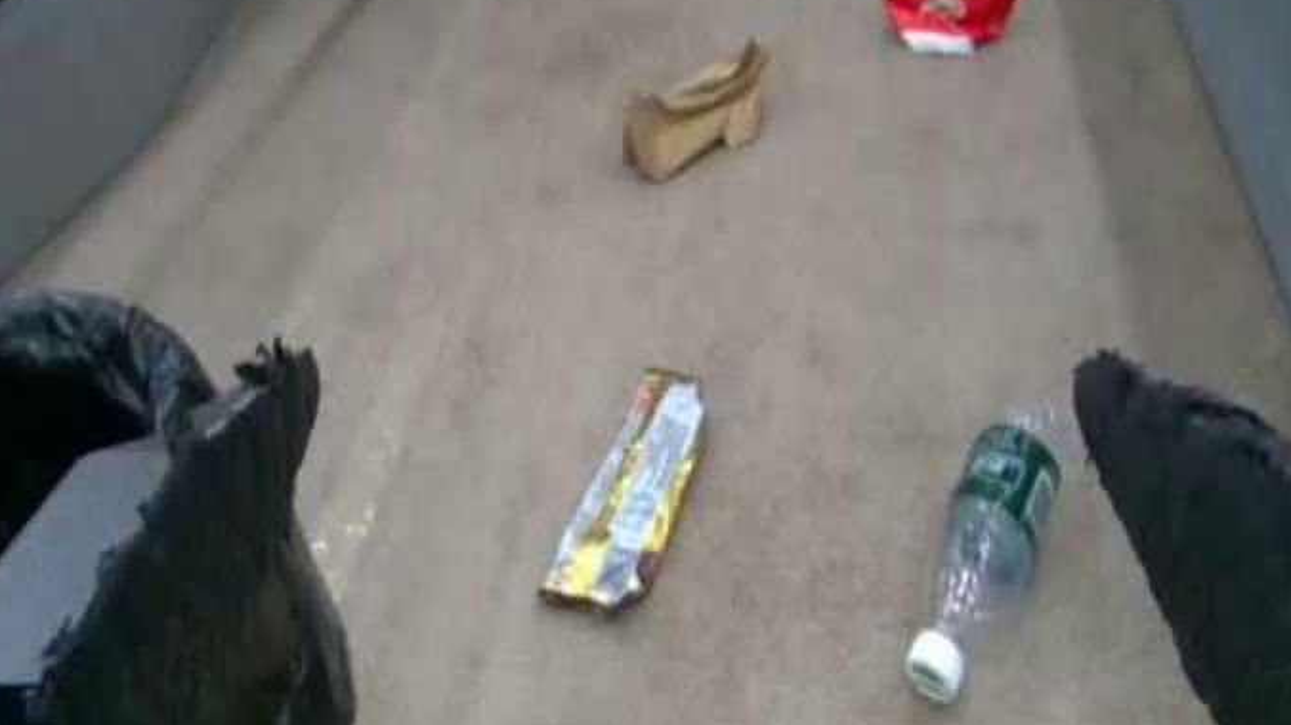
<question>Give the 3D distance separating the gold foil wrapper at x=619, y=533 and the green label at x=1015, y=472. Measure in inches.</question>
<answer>10.5 inches.</answer>
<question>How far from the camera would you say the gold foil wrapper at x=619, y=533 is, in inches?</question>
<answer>26.3 inches.</answer>
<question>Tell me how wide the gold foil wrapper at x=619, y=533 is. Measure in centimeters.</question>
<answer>7.0 centimeters.</answer>
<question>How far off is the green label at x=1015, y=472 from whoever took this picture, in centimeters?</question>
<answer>58.8 centimeters.</answer>
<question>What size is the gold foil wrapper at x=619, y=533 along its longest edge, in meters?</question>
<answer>0.183 meters.</answer>
